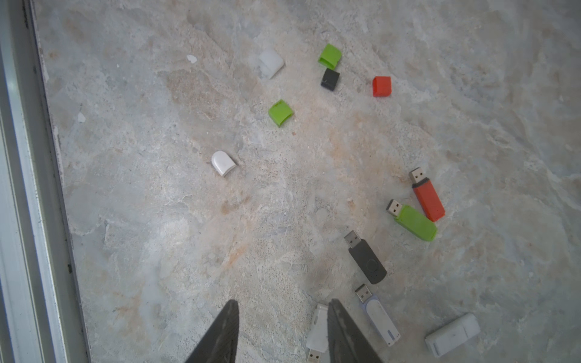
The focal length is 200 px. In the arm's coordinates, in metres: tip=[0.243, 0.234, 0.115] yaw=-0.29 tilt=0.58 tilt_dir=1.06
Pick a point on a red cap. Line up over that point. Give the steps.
Red cap: at (382, 85)
Going straight down, the gripper lands at: (267, 259)
Error right in the image ~ 0.117 m
Error up in the image ~ 0.166 m
Image right, in the arm's axes = (cos(yaw), sin(yaw)) = (cos(-0.29), sin(-0.29)) = (0.958, -0.286)
Image up, in the arm's axes = (-sin(yaw), cos(yaw)) = (0.286, 0.958)
Move = error right * image right + error up * image up = 0.117 * (0.958, -0.286) + 0.166 * (0.286, 0.958) = (0.160, 0.126) m
Goal = tip + move = (0.243, 0.234) + (0.160, 0.126) = (0.403, 0.360) m
Distance to move = sqrt(0.160**2 + 0.126**2) = 0.204 m
Lined up before the move (within 0.02 m)? 0.204 >= 0.02, so no
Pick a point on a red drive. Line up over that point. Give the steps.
Red drive: at (429, 196)
Going straight down, the gripper lands at: (267, 259)
Error right in the image ~ 0.168 m
Error up in the image ~ 0.060 m
Image right, in the arm's axes = (cos(yaw), sin(yaw)) = (cos(-0.29), sin(-0.29)) = (0.958, -0.286)
Image up, in the arm's axes = (-sin(yaw), cos(yaw)) = (0.286, 0.958)
Move = error right * image right + error up * image up = 0.168 * (0.958, -0.286) + 0.060 * (0.286, 0.958) = (0.178, 0.009) m
Goal = tip + move = (0.243, 0.234) + (0.178, 0.009) = (0.421, 0.243) m
Distance to move = sqrt(0.178**2 + 0.009**2) = 0.178 m
Lined up before the move (within 0.02 m)? 0.178 >= 0.02, so no
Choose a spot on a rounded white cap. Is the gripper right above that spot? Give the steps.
Rounded white cap: at (223, 163)
Going straight down, the gripper lands at: (267, 259)
Error right in the image ~ -0.043 m
Error up in the image ~ 0.086 m
Image right, in the arm's axes = (cos(yaw), sin(yaw)) = (cos(-0.29), sin(-0.29)) = (0.958, -0.286)
Image up, in the arm's axes = (-sin(yaw), cos(yaw)) = (0.286, 0.958)
Move = error right * image right + error up * image up = -0.043 * (0.958, -0.286) + 0.086 * (0.286, 0.958) = (-0.017, 0.095) m
Goal = tip + move = (0.243, 0.234) + (-0.017, 0.095) = (0.226, 0.329) m
Distance to move = sqrt((-0.017)**2 + 0.095**2) = 0.097 m
Lined up (within 0.02 m)? 0.097 >= 0.02, so no
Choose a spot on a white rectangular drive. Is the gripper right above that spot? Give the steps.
White rectangular drive: at (452, 335)
Going straight down, the gripper lands at: (267, 259)
Error right in the image ~ 0.191 m
Error up in the image ~ -0.072 m
Image right, in the arm's axes = (cos(yaw), sin(yaw)) = (cos(-0.29), sin(-0.29)) = (0.958, -0.286)
Image up, in the arm's axes = (-sin(yaw), cos(yaw)) = (0.286, 0.958)
Move = error right * image right + error up * image up = 0.191 * (0.958, -0.286) + (-0.072) * (0.286, 0.958) = (0.162, -0.124) m
Goal = tip + move = (0.243, 0.234) + (0.162, -0.124) = (0.405, 0.110) m
Distance to move = sqrt(0.162**2 + (-0.124)**2) = 0.204 m
Lined up (within 0.02 m)? 0.204 >= 0.02, so no
